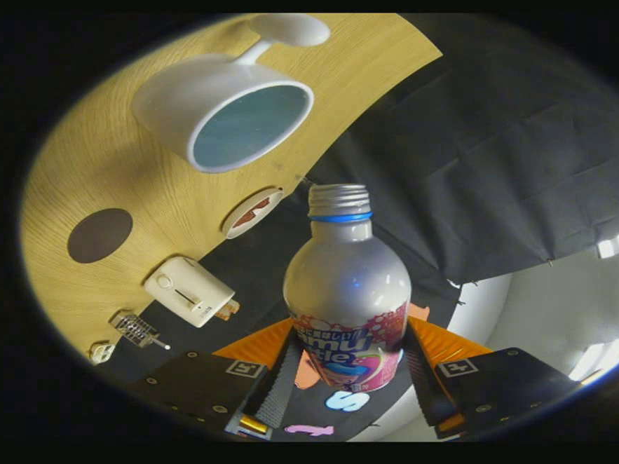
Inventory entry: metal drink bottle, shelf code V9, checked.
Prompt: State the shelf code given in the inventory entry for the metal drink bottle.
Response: The shelf code is V9.

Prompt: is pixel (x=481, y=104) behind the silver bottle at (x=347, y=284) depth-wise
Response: Yes

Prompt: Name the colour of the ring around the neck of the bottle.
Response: Blue

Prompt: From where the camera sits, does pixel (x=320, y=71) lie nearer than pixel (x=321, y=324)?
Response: No

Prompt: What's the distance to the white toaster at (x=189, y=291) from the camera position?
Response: The white toaster at (x=189, y=291) sits about 0.430 metres away.

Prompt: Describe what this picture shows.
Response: A gripper with orange and black fingers holds an uncapped bottle near a wooden surface with a white mug-like cup, a white toaster and a dark round disc.

